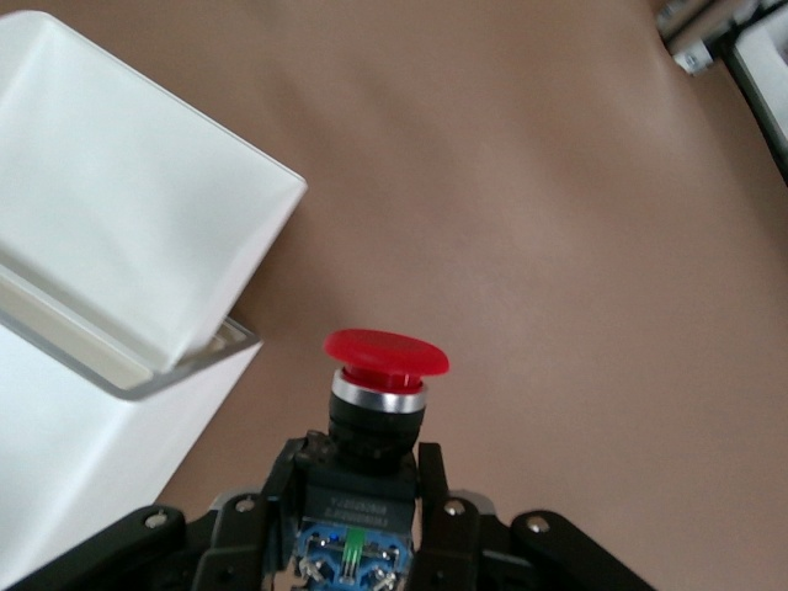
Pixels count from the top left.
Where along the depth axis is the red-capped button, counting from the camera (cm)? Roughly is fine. Looks like 14 centimeters.
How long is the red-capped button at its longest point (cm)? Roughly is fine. 4 centimeters end to end.
